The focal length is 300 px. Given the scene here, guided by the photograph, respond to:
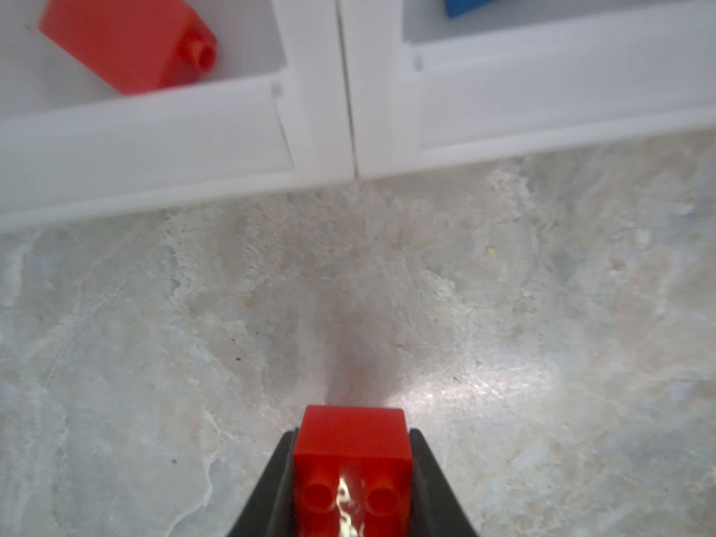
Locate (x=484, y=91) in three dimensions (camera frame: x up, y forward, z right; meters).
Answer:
(0.037, 0.068, 0.028)

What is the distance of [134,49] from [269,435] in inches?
5.40

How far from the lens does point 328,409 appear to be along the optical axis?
9.4 centimetres

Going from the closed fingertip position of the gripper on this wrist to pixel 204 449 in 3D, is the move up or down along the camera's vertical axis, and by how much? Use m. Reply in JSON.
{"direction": "down", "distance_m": 0.021}

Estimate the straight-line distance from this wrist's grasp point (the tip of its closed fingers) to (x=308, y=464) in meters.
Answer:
0.018

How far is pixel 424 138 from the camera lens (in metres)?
0.075

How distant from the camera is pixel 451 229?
0.114 metres

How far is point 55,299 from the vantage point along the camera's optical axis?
12.1cm

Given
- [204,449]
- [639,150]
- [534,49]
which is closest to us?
[534,49]

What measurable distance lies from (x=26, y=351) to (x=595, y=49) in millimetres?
215

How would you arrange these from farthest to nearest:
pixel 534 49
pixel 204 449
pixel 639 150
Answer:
pixel 204 449 > pixel 639 150 > pixel 534 49

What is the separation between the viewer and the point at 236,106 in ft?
0.220

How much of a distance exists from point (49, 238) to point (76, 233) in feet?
0.038

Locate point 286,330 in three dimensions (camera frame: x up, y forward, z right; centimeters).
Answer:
(-2.4, 12.1, -2.9)

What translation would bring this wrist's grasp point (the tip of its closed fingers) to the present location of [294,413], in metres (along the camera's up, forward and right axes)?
(-0.004, 0.033, -0.023)

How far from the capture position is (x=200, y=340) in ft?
0.400

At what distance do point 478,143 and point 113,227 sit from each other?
0.133 m

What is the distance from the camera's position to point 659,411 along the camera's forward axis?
0.123 m

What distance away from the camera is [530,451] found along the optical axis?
12.6 centimetres

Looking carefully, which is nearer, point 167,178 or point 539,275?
point 167,178

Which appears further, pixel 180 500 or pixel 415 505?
pixel 180 500

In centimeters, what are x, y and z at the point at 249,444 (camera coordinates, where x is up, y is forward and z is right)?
(-7.2, 12.8, -4.8)

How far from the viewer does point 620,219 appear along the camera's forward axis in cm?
11.3

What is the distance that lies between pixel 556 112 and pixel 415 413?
0.107 metres

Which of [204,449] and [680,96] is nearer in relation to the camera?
[680,96]

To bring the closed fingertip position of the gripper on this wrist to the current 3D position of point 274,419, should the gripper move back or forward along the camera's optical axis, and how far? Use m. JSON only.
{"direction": "forward", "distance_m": 0.034}

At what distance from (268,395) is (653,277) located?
155 millimetres
